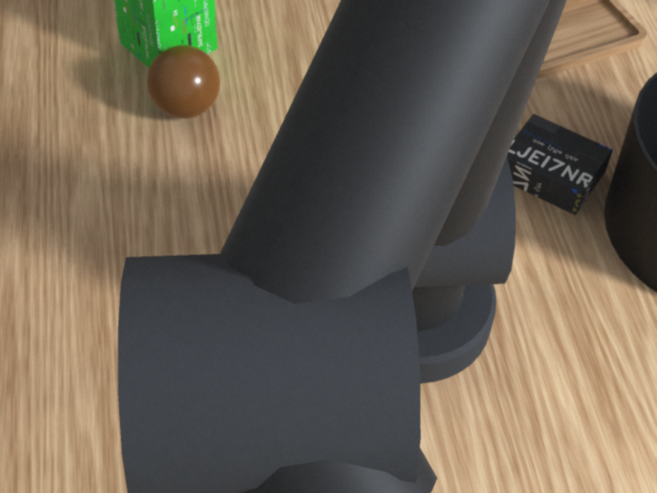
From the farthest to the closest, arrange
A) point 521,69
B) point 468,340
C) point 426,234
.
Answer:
point 468,340, point 521,69, point 426,234

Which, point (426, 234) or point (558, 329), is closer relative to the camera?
point (426, 234)

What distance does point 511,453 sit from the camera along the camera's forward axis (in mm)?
806

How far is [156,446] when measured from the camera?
1.289ft

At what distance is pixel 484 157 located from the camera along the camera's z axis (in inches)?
25.24

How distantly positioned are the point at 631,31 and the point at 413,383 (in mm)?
815

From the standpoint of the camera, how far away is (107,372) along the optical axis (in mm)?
838

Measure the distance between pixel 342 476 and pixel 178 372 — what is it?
2.84 inches

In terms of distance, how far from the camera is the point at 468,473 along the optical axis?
0.80 meters

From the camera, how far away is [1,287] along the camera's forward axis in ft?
2.90

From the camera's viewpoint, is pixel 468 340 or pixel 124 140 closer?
pixel 468 340

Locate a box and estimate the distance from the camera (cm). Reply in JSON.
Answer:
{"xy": [556, 163], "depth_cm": 95.4}

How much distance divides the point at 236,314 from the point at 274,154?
0.226ft

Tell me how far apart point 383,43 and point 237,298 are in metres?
0.11

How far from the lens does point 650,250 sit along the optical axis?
88.4cm

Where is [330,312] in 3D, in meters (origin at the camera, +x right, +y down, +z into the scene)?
(0.001, 0.024, 0.402)

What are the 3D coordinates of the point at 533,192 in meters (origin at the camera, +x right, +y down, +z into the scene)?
(0.182, -0.048, 0.966)

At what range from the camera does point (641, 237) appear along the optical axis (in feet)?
2.90
